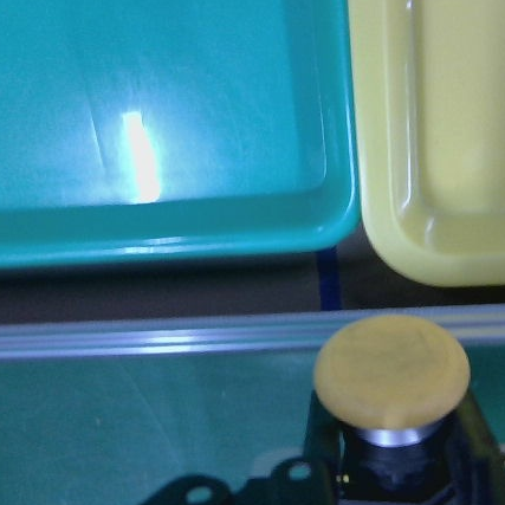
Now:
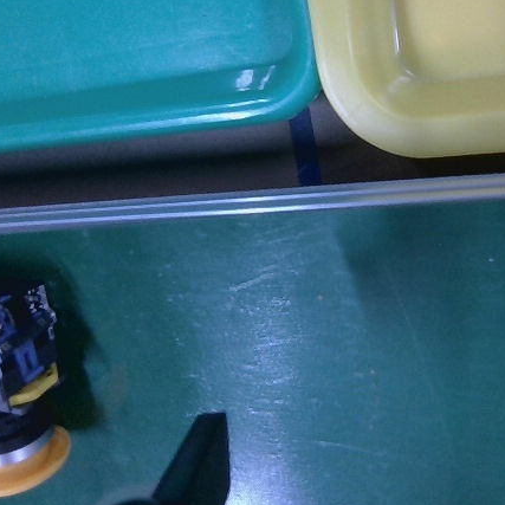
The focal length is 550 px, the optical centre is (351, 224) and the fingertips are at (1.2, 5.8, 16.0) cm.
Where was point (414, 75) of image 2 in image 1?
[429, 210]
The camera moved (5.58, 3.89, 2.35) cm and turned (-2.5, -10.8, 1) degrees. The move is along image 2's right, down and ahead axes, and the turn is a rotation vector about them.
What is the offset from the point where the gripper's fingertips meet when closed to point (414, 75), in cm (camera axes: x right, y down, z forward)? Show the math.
Same point in image 1: (429, 210)
Lens distortion: small
Corrected for the turn = (429, 210) rotated by (2.5, 10.8, -1) degrees = (539, 182)
Disparity in x = 539 - 414 = 125 px
Pixels from centre = 539 - 351 = 188 px
Depth = (focal length * move right - pixels from centre * move ahead) / disparity = (550 * 5.58 - 188 * 2.35) / 125 = (3069 - 441.8) / 125 = 2627.2 / 125 = 21.0 cm
Right of the camera = (x - centre x) * depth / focal length = (414 - 351) * 21.0 / 550 = 2.4 cm
Down from the camera = (y - centre y) * depth / focal length = (75 - 224) * 21.0 / 550 = -5.7 cm
From the fingertips = (right, down, depth) - fingertips = (2.4, -5.7, 21.0) - (1.2, 5.8, 16.0) = (1.2, -11.5, 5.0) cm
Is that point where the fingertips would close? no
